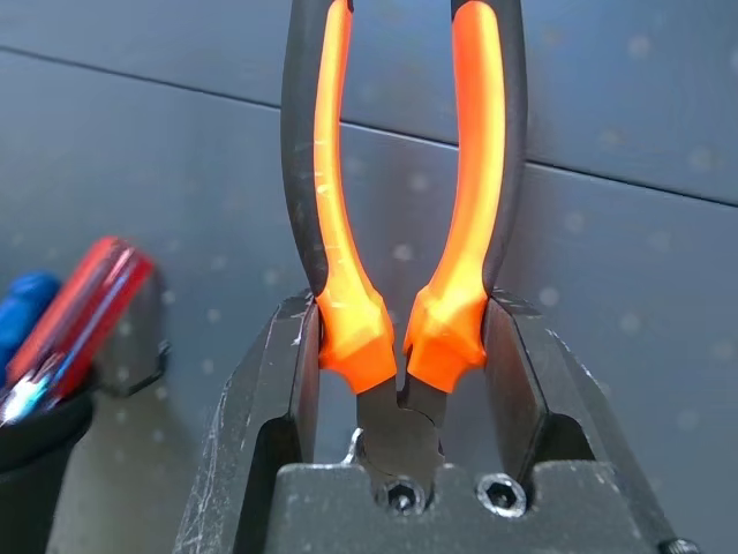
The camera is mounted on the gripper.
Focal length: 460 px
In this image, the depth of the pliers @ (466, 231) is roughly 123 millimetres.
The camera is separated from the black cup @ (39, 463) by 149 millimetres.
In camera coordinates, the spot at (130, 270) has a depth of 187 millimetres.
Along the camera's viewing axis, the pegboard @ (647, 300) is 137 millimetres out.
